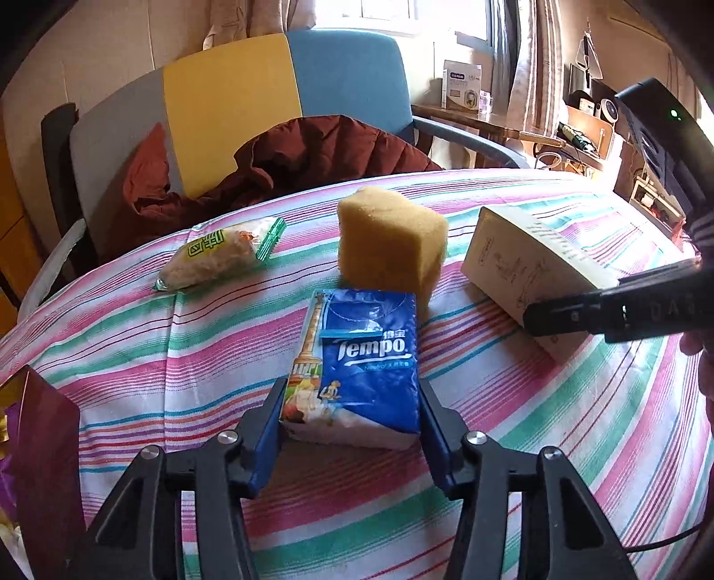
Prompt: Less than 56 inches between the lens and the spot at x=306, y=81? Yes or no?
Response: yes

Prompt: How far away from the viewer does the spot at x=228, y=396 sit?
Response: The spot at x=228, y=396 is at a depth of 5.0 inches.

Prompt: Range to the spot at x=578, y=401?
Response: The range from the camera to the spot at x=578, y=401 is 4.3 inches.

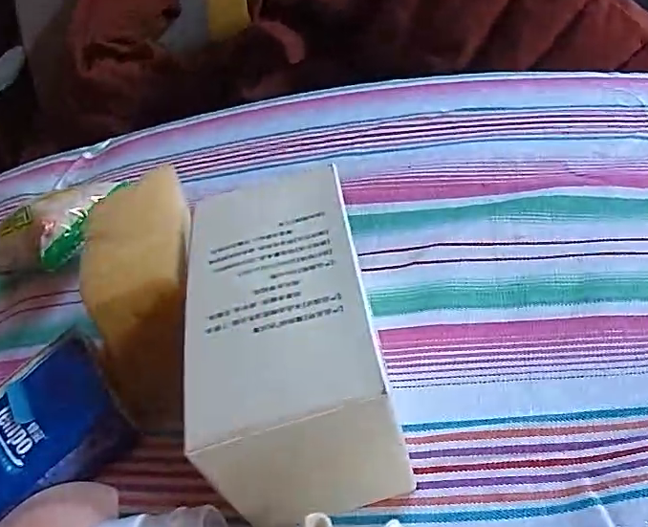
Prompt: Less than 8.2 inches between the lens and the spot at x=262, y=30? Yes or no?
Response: no

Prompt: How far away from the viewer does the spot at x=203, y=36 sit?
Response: The spot at x=203, y=36 is at a depth of 33.5 inches.

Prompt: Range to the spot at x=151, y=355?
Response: The range from the camera to the spot at x=151, y=355 is 7.3 inches.

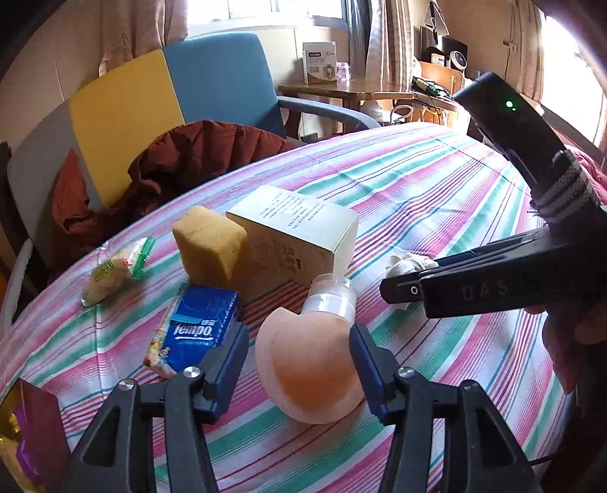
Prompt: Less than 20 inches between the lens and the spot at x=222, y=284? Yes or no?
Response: yes

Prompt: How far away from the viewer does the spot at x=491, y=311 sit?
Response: The spot at x=491, y=311 is at a depth of 2.6 inches.

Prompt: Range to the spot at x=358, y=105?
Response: The range from the camera to the spot at x=358, y=105 is 28.2 inches.

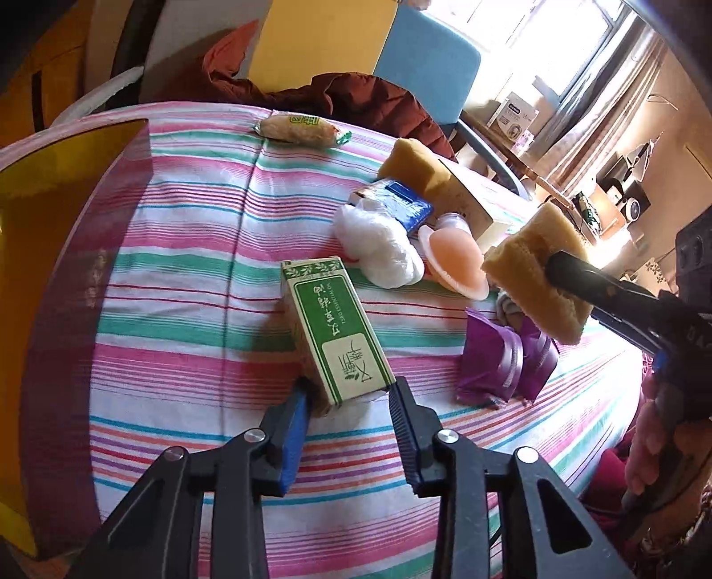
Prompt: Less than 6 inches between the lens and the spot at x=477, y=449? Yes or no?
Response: yes

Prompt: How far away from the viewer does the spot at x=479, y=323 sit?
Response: The spot at x=479, y=323 is at a depth of 6.5 inches.

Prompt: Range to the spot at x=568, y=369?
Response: The range from the camera to the spot at x=568, y=369 is 9.1 inches.

